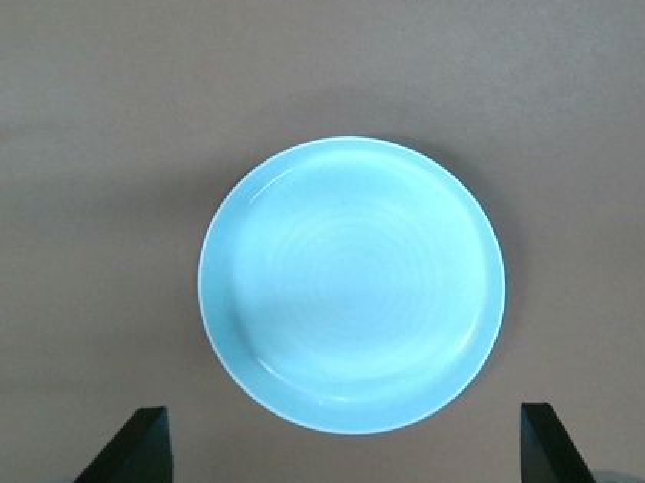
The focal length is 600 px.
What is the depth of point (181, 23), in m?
0.360
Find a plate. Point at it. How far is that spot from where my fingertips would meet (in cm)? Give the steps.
Where the fingertips would meet: pixel (345, 416), depth ≈ 16.4 cm
Plate: pixel (352, 278), depth ≈ 38.1 cm
Ahead = object depth - fingertip depth = 38.1 - 16.4 = 21.7 cm
Right of the fingertips ≈ -1.0 cm
Down from the fingertips ≈ -1.0 cm
Straight-line distance = √(ahead² + right² + down²) = √(21.7² + (-1.0)² + (-1.0)²) = 21.7 cm
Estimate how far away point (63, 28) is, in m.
0.363
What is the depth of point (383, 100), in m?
0.363
